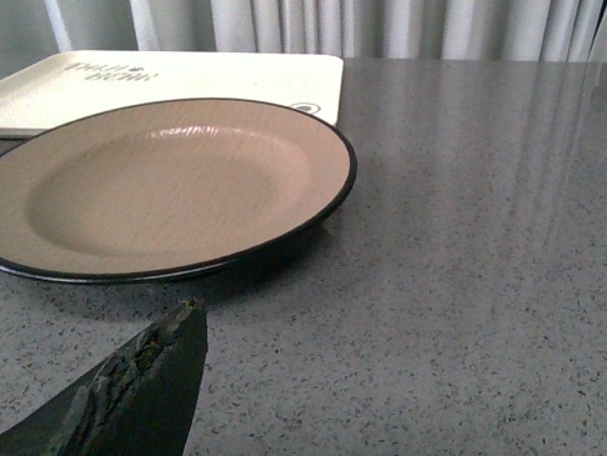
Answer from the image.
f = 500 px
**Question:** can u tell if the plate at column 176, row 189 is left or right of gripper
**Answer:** Left

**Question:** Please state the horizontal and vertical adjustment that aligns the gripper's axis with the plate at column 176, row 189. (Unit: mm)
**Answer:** 131 mm left, 89 mm down

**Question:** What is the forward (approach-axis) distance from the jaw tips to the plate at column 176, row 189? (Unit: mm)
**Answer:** 216 mm

